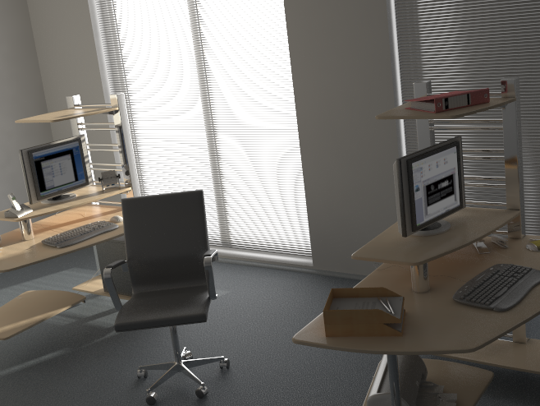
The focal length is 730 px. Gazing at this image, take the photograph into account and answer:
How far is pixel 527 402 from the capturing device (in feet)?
11.9

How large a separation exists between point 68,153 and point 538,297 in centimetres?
336

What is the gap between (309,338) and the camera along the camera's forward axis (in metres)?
2.97

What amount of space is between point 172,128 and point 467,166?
2.58m

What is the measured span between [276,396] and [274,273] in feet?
6.09

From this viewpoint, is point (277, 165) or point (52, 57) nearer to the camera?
point (277, 165)

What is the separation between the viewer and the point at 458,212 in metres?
3.81

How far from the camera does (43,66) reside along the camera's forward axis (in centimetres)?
680

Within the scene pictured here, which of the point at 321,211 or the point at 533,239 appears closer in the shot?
the point at 533,239

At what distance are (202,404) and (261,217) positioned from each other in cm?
219

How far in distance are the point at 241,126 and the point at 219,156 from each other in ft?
1.57

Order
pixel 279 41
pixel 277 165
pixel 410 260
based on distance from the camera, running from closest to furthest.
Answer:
1. pixel 410 260
2. pixel 279 41
3. pixel 277 165

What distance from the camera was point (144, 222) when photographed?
14.1 ft

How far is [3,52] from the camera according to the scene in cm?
650

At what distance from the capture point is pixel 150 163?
21.2 ft

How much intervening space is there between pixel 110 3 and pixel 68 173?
1918mm

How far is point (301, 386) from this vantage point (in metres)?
4.06

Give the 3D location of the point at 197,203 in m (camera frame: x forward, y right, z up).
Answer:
(4.29, -0.43, 0.00)

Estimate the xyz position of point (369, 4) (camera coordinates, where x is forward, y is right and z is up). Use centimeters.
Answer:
(478, 66, 132)

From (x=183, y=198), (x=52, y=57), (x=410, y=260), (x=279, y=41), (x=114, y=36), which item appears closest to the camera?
(x=410, y=260)

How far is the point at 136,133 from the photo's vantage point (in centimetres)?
644

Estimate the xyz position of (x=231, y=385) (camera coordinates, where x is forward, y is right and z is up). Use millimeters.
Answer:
(4171, -220, -1027)
